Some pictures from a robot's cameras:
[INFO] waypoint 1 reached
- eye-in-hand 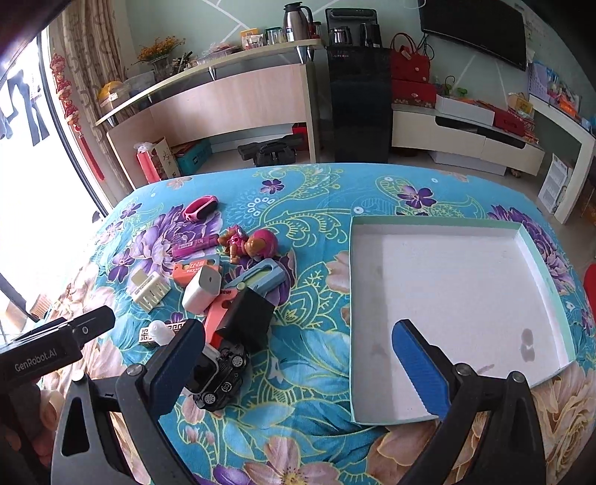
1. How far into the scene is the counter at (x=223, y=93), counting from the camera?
113.3 cm
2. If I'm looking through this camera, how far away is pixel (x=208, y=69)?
95.2 cm
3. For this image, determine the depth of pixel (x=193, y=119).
128.0 cm
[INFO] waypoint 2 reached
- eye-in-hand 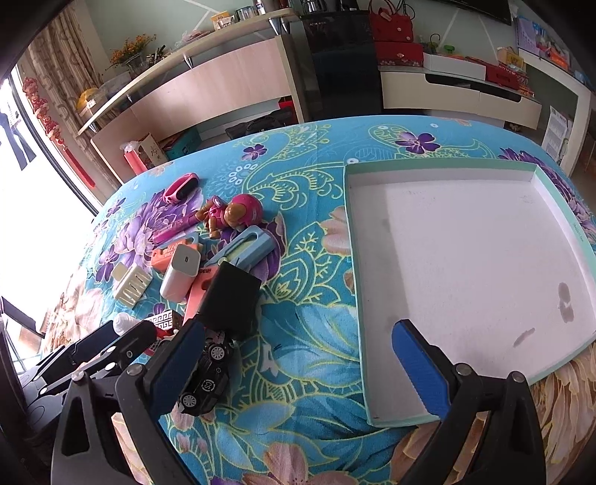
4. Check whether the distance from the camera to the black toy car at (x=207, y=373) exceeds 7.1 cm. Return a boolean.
true
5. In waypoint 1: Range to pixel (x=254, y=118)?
127.8 cm
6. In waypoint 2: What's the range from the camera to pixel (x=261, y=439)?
12.5 cm
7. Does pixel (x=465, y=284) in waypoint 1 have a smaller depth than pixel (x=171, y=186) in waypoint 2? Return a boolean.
true
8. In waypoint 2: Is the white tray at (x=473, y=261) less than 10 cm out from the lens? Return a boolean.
false
